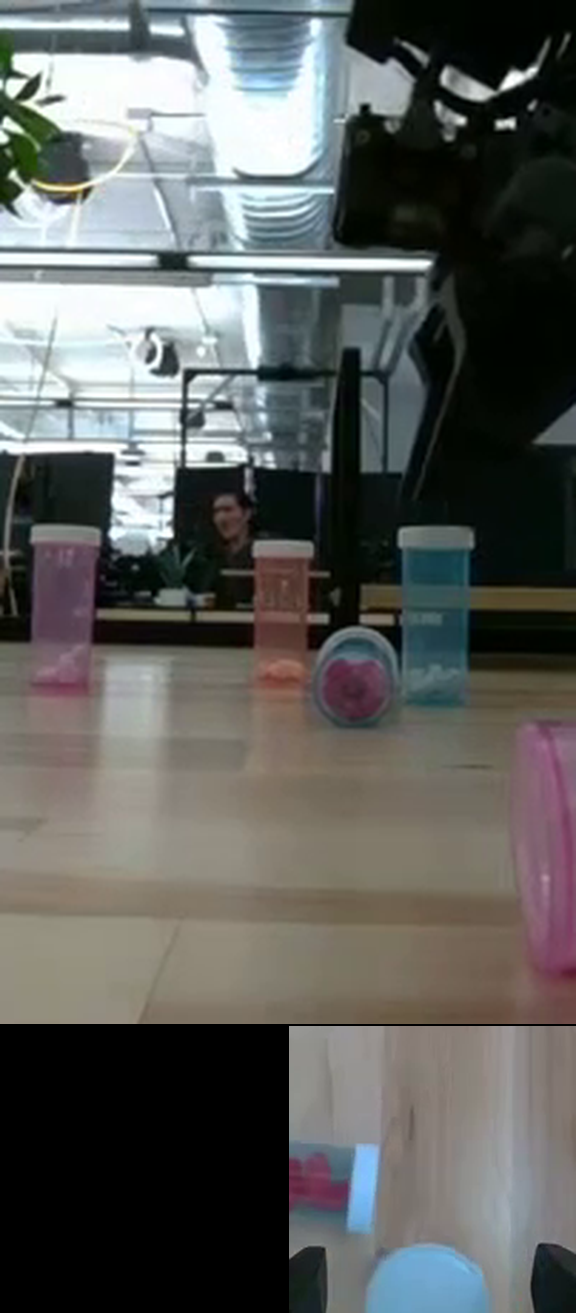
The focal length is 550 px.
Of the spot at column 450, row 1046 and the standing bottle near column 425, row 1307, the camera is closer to the standing bottle near column 425, row 1307.
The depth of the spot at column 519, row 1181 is 18.3 cm.
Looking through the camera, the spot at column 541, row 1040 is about 19.0 cm away.
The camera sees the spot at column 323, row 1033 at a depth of 17.9 cm.
